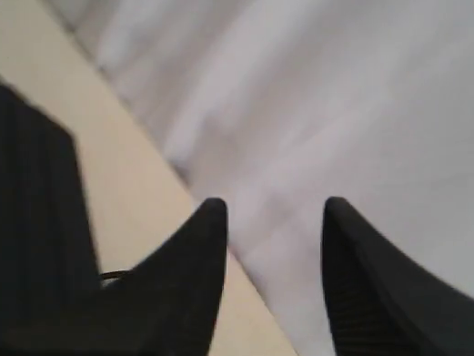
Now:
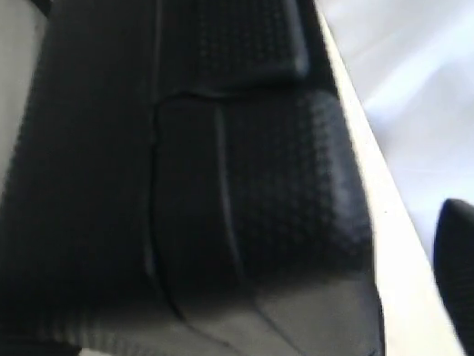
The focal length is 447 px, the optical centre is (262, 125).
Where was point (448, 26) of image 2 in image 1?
[199, 88]
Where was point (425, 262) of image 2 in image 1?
hidden
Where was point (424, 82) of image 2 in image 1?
[197, 128]
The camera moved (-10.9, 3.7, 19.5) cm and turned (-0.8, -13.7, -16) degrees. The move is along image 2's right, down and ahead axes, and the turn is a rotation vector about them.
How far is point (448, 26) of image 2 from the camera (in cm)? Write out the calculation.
In image 1: (199, 88)
Lens distortion: small
Corrected for the turn = (199, 88) rotated by (0.8, 13.7, 16) degrees = (319, 81)
Parallax in x = 319 - 448 = -129 px
Pixels from centre = 319 - 262 = 57 px
Depth = (focal length · move right - pixels from centre · move ahead) / parallax = (447 · (-10.9) - 57 · 19.5) / (-129) = (-4872.3 - 1111.5) / (-129) = -5983.8 / (-129) = 46.4 cm
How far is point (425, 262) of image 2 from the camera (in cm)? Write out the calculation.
In image 1: hidden, so can't triangulate
Depth by eye ≈ 47.1 cm
